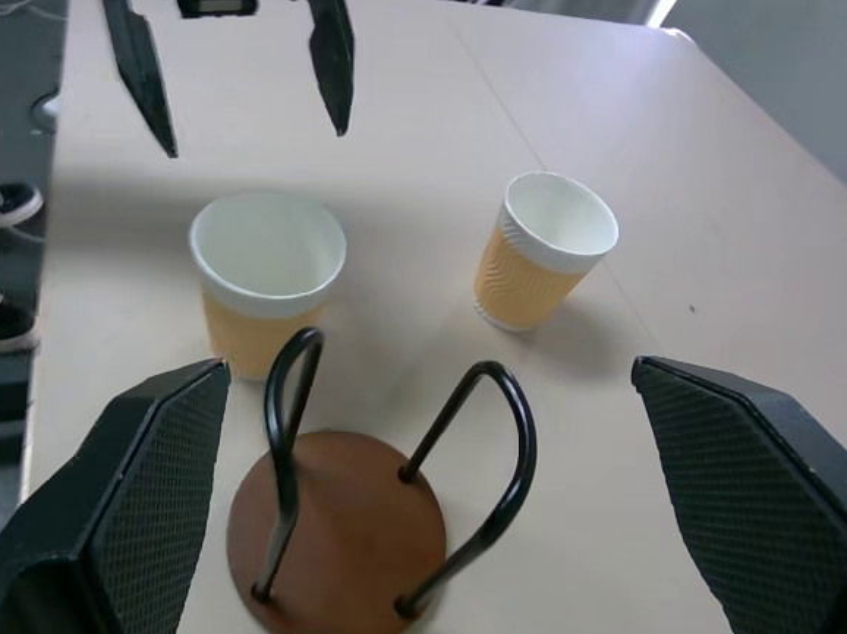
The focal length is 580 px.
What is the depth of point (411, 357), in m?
0.36
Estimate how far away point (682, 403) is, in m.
0.09
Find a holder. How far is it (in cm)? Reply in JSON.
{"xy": [364, 568], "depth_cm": 26.9}
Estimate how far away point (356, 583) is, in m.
0.26
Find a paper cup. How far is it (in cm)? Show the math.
Location: (556, 229)
Endpoints: (476, 306), (585, 189)
Apparent size = √((585 - 476)² + (306 - 189)²) = 160 px
True size ≈ 10.2 cm
Distance = focal length · true size / apparent size = 580 · 10.2 / 160 = 37.0 cm
